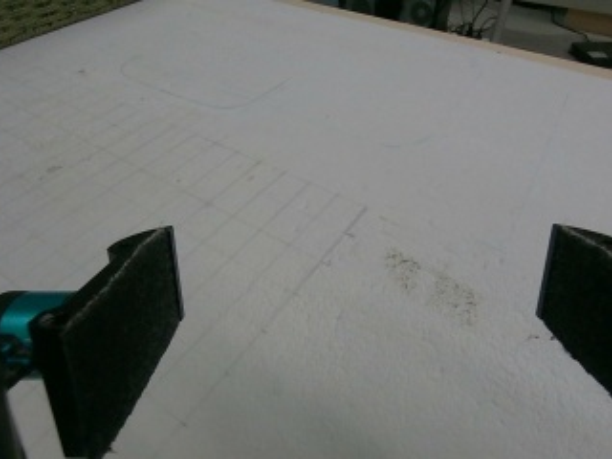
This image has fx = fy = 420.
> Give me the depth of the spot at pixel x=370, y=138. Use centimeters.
28.7 cm
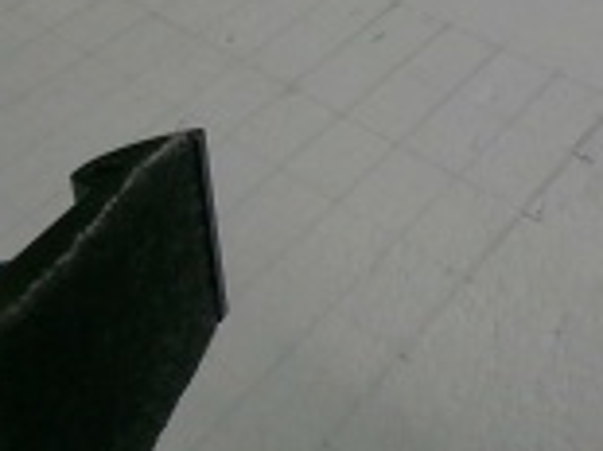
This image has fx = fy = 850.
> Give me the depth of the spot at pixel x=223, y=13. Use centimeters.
26.9 cm
